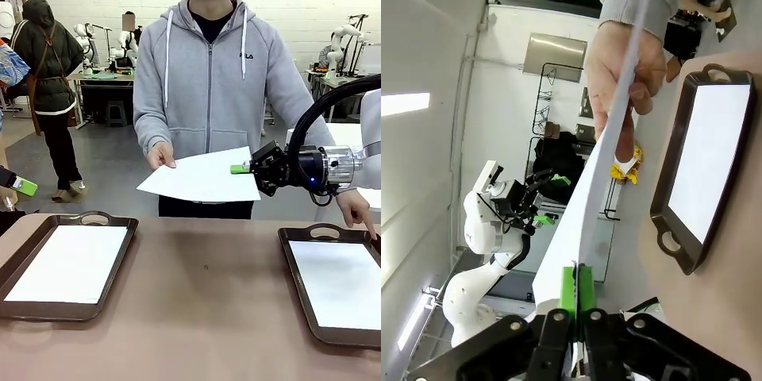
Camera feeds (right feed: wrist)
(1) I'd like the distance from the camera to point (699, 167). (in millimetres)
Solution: About 560 mm.
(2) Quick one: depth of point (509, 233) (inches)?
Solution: Looks like 28.1 in.
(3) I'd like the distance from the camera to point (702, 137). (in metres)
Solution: Close to 0.558 m.
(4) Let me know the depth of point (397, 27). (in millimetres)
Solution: I'd say 1834 mm.
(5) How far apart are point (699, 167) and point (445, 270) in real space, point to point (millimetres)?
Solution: Around 4563 mm.
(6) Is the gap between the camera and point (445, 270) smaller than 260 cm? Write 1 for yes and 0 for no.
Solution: 0
